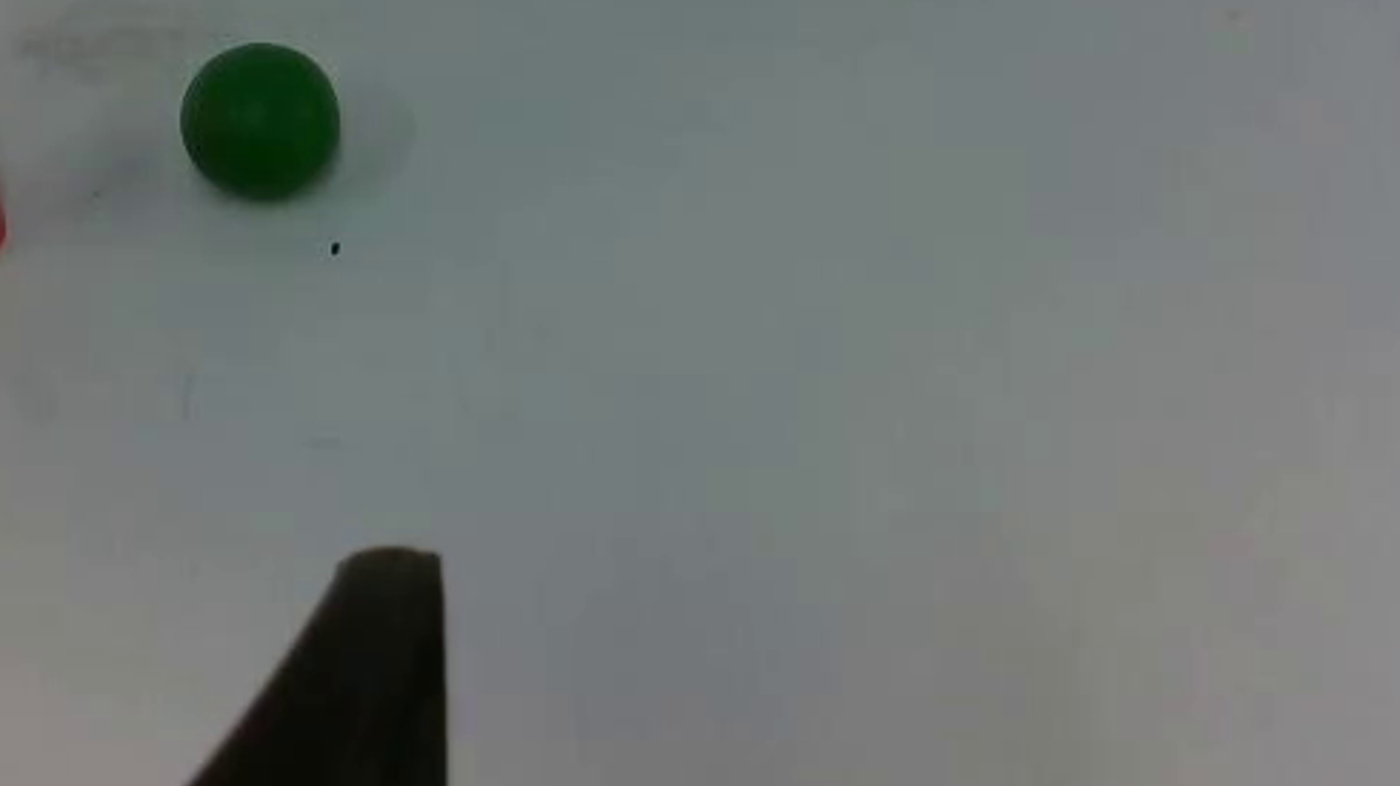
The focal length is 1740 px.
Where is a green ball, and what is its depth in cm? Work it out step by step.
Position in the image: (258, 115)
Edges: (181, 121), (338, 121)
Span in the image = 338 - 181 = 157 px
True span ≈ 4.3 cm
Distance = focal length × true span / span in the image = 1740 × 4.3 / 157 = 47.7 cm
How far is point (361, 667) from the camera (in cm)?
9.5
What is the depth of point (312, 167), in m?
0.49
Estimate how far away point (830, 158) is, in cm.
51.0
